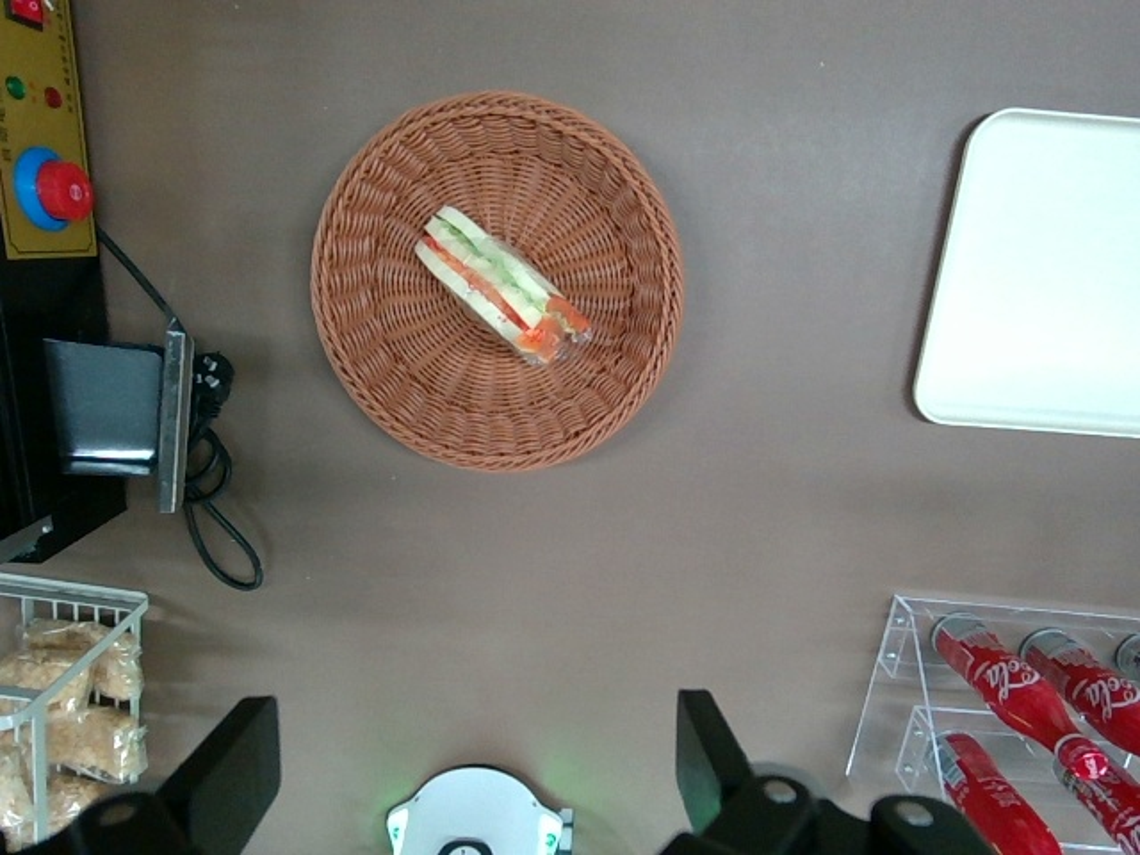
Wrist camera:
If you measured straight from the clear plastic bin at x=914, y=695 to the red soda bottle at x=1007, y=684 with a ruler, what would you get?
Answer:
13.2 centimetres
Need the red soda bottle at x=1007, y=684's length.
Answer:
18.2 centimetres
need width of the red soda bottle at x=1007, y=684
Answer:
4.9 centimetres
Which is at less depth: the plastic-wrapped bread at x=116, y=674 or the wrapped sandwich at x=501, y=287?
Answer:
the wrapped sandwich
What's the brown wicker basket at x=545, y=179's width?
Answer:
28.9 centimetres
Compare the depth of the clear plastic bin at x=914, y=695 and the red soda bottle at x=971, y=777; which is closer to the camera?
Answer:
the red soda bottle
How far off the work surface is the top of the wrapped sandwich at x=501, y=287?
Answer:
12.7 centimetres
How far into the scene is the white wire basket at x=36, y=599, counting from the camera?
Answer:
65.3 centimetres
